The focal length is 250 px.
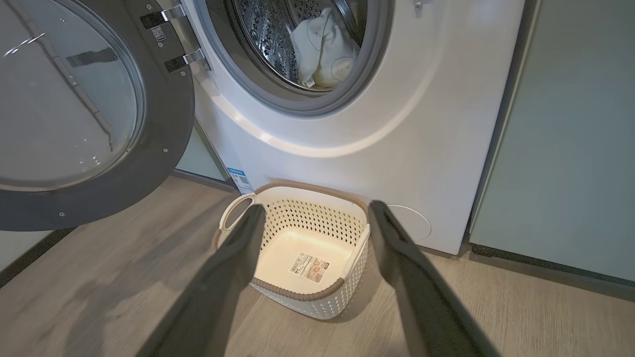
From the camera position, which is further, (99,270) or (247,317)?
(99,270)

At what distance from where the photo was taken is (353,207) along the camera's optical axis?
1.635ft

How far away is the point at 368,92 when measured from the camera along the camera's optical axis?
36.2cm

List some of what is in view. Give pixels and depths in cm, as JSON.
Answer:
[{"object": "washing machine", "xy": [427, 122], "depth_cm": 33.3}, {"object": "cabinet panel", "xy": [569, 122], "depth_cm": 25.4}, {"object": "door", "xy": [159, 122], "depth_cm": 45.0}, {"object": "basket", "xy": [307, 187], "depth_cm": 55.3}, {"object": "clothes", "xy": [324, 54], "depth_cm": 49.9}, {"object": "floor", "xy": [92, 291], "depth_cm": 64.8}]

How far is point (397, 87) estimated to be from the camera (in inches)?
13.17

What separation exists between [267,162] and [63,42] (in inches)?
15.08

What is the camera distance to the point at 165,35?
1.332ft

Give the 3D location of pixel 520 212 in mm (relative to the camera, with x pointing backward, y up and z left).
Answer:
(-355, -50, -292)

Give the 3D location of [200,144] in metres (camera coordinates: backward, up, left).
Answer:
(-0.678, 0.092, 0.318)

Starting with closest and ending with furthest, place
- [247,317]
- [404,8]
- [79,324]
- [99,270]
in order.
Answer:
[404,8], [247,317], [79,324], [99,270]

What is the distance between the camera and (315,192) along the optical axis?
54.8 cm

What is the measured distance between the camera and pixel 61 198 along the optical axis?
40.7 centimetres

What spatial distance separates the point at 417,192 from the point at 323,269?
26.1 cm

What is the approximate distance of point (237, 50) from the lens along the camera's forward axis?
1.488 ft

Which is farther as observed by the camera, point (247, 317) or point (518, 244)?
point (247, 317)

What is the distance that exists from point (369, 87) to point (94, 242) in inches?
39.19

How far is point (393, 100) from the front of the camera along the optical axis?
1.142 feet

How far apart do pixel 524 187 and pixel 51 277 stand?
1204 millimetres
